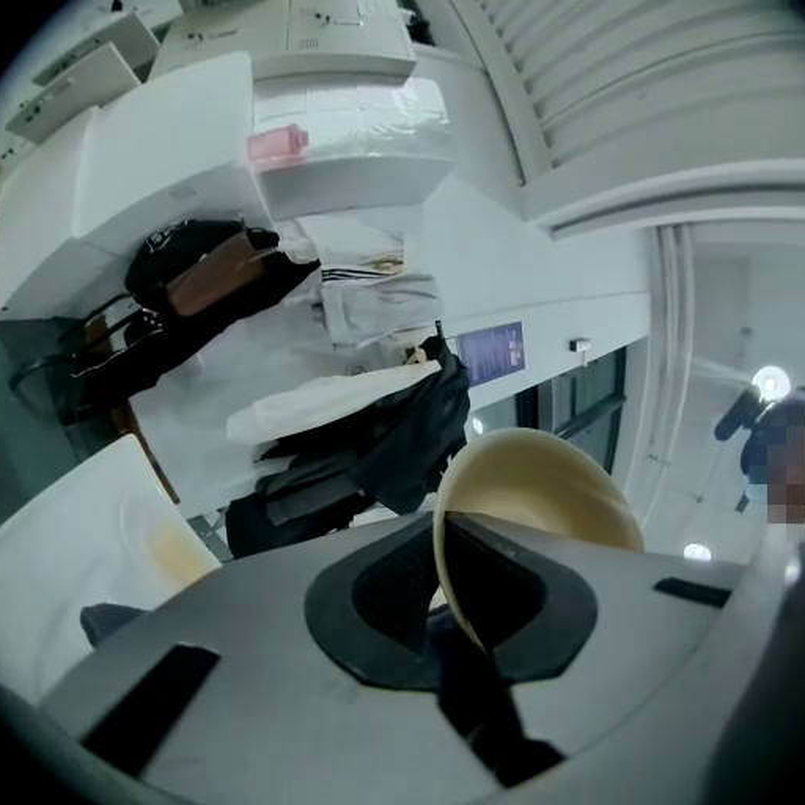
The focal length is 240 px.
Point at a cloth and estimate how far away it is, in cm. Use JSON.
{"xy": [360, 312], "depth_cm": 64.9}
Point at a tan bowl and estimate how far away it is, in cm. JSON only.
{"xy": [521, 477], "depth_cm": 13.3}
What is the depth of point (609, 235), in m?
1.639
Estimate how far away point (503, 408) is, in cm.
205.2
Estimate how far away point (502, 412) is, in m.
2.054
